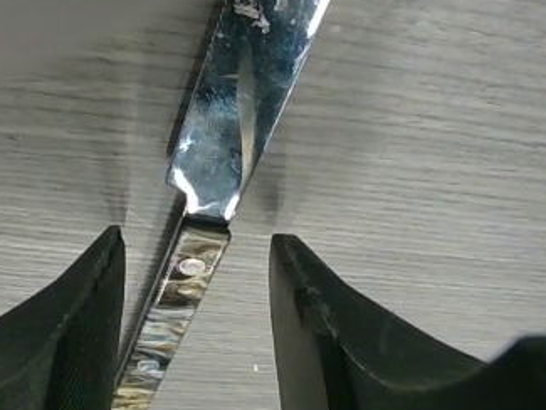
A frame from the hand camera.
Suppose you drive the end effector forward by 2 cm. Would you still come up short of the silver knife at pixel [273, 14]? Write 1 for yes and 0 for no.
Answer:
0
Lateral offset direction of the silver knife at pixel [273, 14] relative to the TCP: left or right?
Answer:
right
